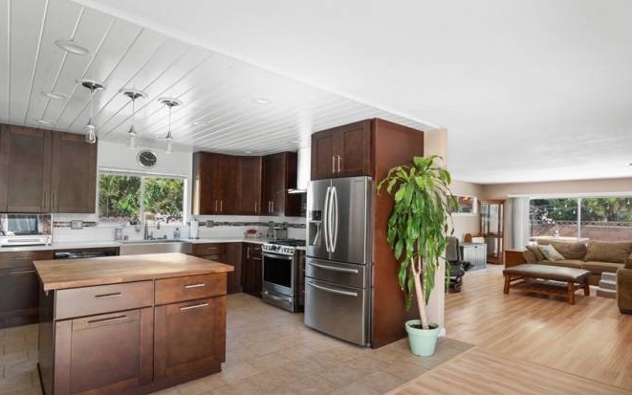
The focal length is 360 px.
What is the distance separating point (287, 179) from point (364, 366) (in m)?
3.49

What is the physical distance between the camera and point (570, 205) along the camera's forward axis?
29.8 ft

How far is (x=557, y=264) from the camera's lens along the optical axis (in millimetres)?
7114

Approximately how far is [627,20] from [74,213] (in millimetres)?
6097

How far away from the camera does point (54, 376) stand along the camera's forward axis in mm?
2258

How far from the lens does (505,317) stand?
4.64 metres

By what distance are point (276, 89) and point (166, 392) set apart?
2.47 m

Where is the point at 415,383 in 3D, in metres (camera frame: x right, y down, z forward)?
(0.79, 1.46, 2.74)

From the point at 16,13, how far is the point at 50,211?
137 inches

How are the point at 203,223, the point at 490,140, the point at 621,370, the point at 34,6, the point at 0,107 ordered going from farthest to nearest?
the point at 203,223, the point at 490,140, the point at 0,107, the point at 621,370, the point at 34,6

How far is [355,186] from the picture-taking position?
11.9 ft

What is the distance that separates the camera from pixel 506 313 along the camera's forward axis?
190 inches

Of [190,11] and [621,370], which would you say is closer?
[190,11]

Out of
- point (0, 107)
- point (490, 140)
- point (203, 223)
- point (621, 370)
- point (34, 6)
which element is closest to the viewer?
point (34, 6)

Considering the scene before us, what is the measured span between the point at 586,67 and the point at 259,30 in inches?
87.2

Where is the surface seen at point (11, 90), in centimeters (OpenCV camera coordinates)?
(-261, -92, 335)

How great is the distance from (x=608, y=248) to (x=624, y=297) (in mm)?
3174

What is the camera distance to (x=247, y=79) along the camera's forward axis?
2.91m

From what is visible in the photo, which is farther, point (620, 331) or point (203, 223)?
point (203, 223)

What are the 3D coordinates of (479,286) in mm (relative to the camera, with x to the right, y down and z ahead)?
(3221, 1749, 6815)

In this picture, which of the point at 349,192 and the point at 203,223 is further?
the point at 203,223

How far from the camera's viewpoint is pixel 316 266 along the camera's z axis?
396 centimetres

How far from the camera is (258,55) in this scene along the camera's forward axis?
252 centimetres
